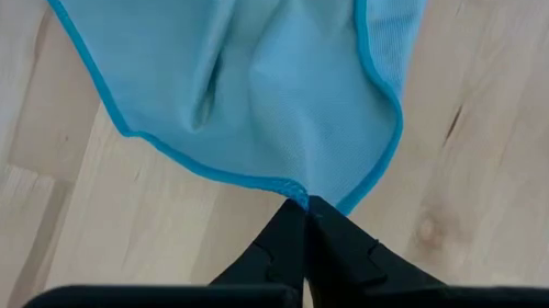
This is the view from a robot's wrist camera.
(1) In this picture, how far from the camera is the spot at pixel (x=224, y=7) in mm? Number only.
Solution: 218
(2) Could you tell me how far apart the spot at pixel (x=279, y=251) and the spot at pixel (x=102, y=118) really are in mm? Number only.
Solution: 208
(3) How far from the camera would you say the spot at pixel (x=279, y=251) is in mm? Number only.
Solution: 68
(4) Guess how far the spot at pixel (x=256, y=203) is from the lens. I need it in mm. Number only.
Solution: 249
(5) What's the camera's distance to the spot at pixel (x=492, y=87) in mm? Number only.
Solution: 256
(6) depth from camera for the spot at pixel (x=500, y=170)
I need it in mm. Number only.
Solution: 262
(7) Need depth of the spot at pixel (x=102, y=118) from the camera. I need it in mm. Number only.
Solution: 235
